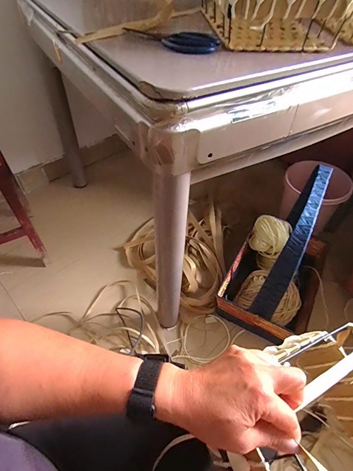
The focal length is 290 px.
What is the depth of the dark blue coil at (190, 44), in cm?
48.1
